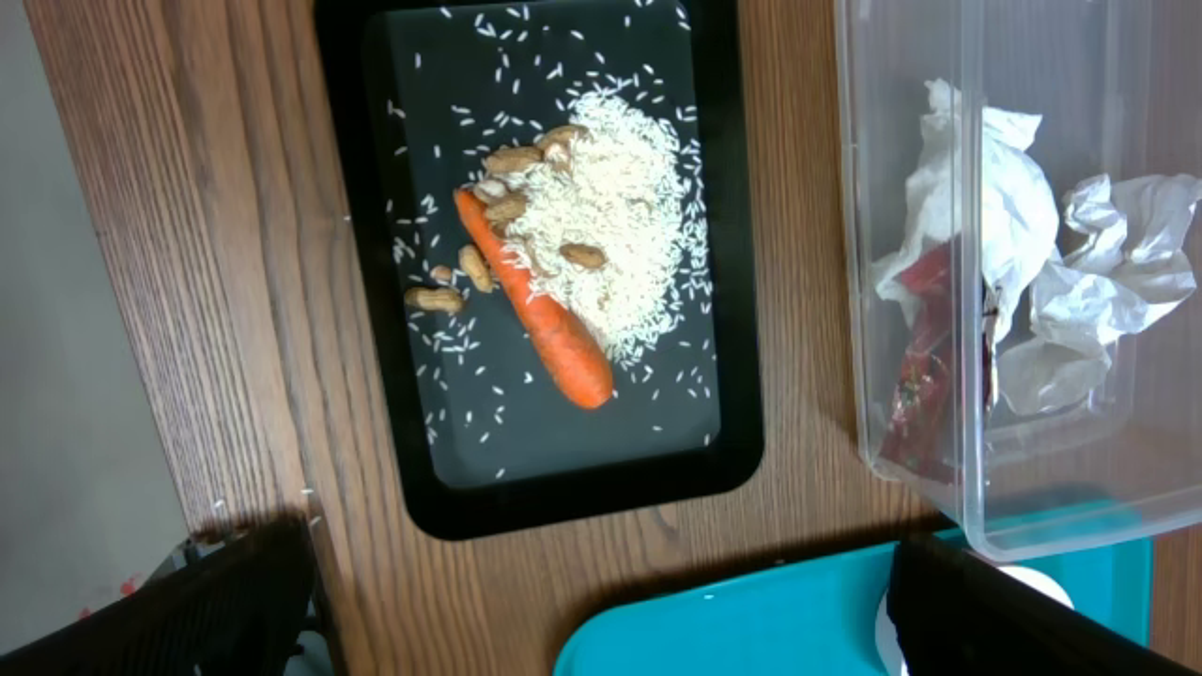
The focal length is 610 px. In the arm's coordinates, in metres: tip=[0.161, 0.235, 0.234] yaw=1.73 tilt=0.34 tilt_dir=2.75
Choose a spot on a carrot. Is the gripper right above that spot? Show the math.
Carrot: pixel (573, 359)
Spot straight below the gripper: (521, 330)
Offset right in the picture ~ 0.025 m
Offset up in the picture ~ -0.013 m
Picture right, in the arm's axes = (cos(yaw), sin(yaw)) = (cos(1.73), sin(1.73)) = (-0.159, 0.987)
Picture up, in the arm's axes = (-sin(yaw), cos(yaw)) = (-0.987, -0.159)
Move = offset right * picture right + offset up * picture up = 0.025 * (-0.159, 0.987) + (-0.013) * (-0.987, -0.159) = (0.009, 0.027) m
Goal = tip + move = (0.161, 0.235) + (0.009, 0.027) = (0.170, 0.262) m
Distance to move = sqrt(0.009**2 + 0.027**2) = 0.028 m
Lined up (within 0.02 m)? 0.028 >= 0.02, so no
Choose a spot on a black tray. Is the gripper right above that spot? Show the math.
Black tray: pixel (570, 462)
Spot straight below the gripper: (521, 330)
Offset right in the picture ~ 0.026 m
Offset up in the picture ~ -0.077 m
Picture right, in the arm's axes = (cos(yaw), sin(yaw)) = (cos(1.73), sin(1.73)) = (-0.159, 0.987)
Picture up, in the arm's axes = (-sin(yaw), cos(yaw)) = (-0.987, -0.159)
Move = offset right * picture right + offset up * picture up = 0.026 * (-0.159, 0.987) + (-0.077) * (-0.987, -0.159) = (0.072, 0.038) m
Goal = tip + move = (0.161, 0.235) + (0.072, 0.038) = (0.233, 0.273) m
Distance to move = sqrt(0.072**2 + 0.038**2) = 0.081 m
Lined up (within 0.02 m)? 0.081 >= 0.02, so no
